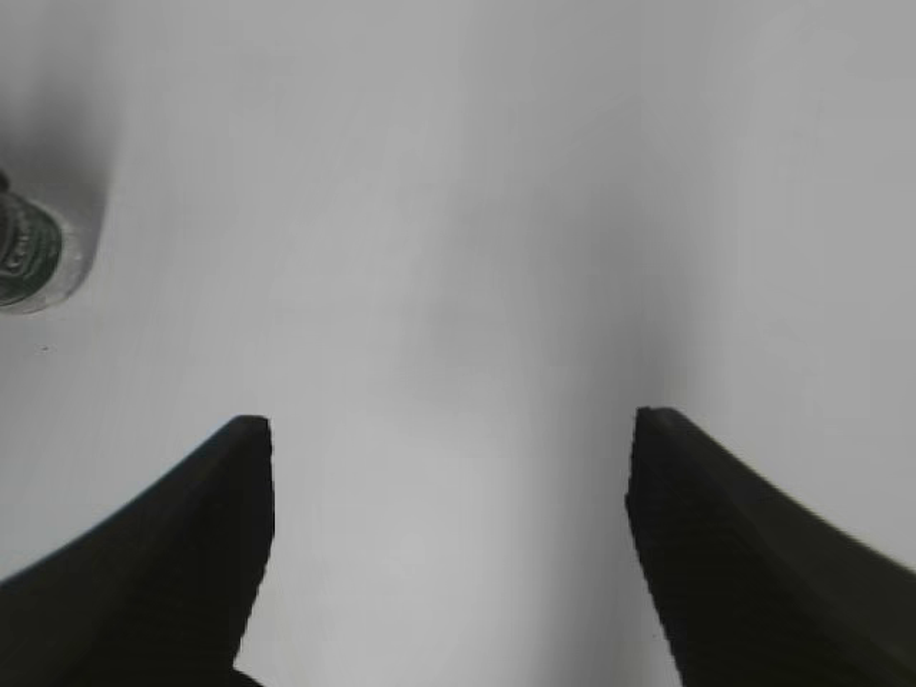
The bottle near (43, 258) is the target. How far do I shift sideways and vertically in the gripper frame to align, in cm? Left: 18 centimeters, down: 3 centimeters
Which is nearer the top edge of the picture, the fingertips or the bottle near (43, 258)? The bottle near (43, 258)
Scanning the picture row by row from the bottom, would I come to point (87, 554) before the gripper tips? Yes
